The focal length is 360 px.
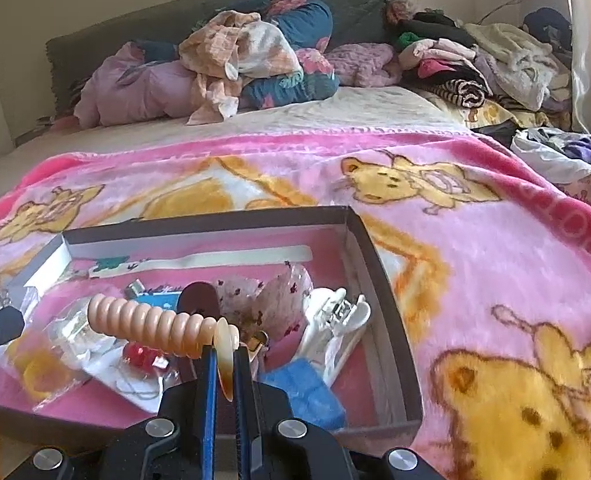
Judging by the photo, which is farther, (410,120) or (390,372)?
(410,120)

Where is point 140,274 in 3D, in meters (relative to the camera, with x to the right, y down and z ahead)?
(-0.141, 0.031, 0.306)

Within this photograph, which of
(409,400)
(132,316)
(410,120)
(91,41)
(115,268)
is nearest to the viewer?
(132,316)

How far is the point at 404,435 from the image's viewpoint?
13.5 centimetres

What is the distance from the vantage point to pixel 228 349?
11.8 cm

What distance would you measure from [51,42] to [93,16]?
33.6 cm

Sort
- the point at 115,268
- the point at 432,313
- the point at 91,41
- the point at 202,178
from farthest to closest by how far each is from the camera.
the point at 91,41
the point at 202,178
the point at 115,268
the point at 432,313

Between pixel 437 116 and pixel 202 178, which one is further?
pixel 437 116

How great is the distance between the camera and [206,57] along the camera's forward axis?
105.3cm

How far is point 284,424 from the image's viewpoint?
75 millimetres

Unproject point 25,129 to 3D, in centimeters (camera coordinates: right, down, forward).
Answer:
(-204.9, -93.8, 213.6)

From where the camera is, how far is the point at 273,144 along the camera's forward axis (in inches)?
25.53

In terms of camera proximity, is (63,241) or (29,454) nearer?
(29,454)

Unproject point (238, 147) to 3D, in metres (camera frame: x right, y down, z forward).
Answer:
(-0.099, -0.170, 0.638)

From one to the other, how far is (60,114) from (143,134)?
1.43 metres

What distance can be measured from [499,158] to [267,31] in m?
0.89

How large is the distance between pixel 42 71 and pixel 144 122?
5.285ft

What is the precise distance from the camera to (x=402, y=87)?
1477mm

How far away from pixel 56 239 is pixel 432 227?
1.281 ft

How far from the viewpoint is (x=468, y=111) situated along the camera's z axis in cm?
129.9

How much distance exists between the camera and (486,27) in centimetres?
143.5

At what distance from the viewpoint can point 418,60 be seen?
54.01 inches

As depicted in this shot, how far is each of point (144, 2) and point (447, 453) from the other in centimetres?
249.6
